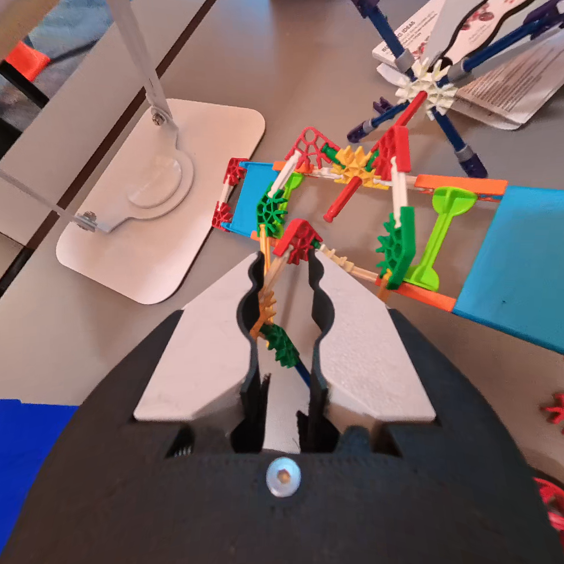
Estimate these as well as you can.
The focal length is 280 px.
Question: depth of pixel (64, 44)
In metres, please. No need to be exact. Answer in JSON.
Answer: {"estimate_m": 2.41}

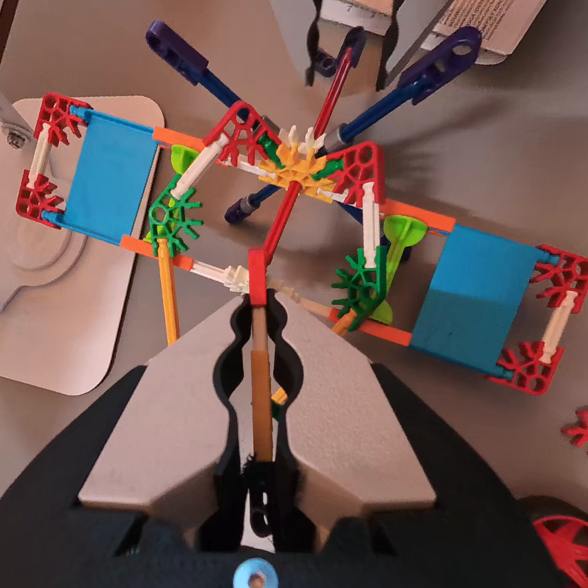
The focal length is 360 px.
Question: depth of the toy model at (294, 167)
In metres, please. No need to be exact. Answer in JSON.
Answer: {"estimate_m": 0.17}

